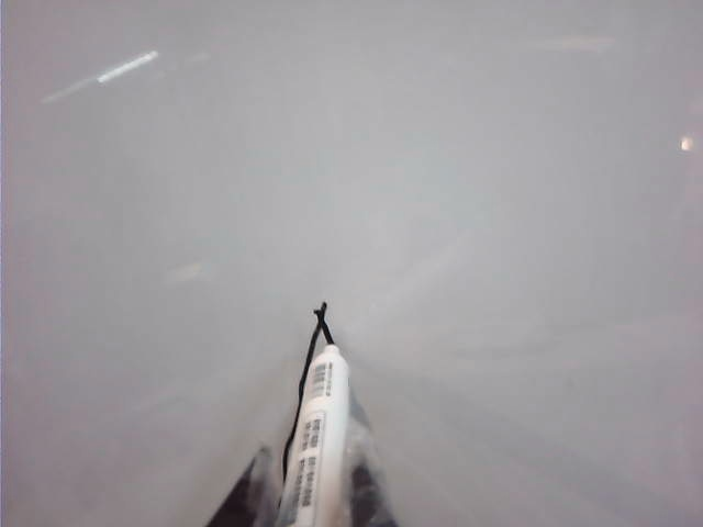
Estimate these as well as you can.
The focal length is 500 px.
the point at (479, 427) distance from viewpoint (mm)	203
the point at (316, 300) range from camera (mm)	219
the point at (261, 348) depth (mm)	223
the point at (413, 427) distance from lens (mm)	209
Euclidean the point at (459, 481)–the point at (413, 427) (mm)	28
